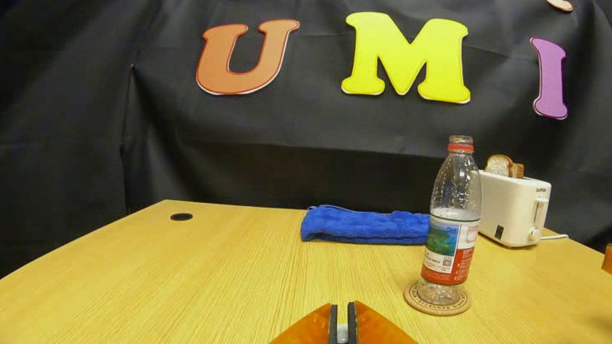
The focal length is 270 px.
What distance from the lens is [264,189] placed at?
71.7 centimetres

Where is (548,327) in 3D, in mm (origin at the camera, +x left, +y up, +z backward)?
(-270, -196, -157)

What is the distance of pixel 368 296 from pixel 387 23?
75.3 cm

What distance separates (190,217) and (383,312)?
1.657 feet

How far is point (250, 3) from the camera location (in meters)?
0.731

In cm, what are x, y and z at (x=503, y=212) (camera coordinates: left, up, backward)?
(-39.5, -8.4, -43.1)

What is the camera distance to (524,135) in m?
0.565

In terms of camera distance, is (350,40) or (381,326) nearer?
(381,326)

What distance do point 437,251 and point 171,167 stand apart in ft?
2.561

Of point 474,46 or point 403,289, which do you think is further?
point 474,46

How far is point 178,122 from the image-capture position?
74.0 cm

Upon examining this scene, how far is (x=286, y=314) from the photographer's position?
0.839ft

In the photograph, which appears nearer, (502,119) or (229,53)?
(502,119)

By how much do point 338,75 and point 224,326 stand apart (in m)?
0.665

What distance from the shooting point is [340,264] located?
0.391 meters

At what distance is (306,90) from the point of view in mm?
682

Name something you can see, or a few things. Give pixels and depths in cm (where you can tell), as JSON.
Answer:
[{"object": "white toaster", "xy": [514, 208], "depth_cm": 40.3}, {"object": "blue towel", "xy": [365, 224], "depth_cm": 51.5}, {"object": "clear water bottle", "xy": [452, 221]}, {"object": "round coaster", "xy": [417, 299], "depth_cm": 27.3}, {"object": "wooden table", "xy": [146, 293], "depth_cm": 26.1}]

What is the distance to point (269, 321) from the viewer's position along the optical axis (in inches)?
9.44
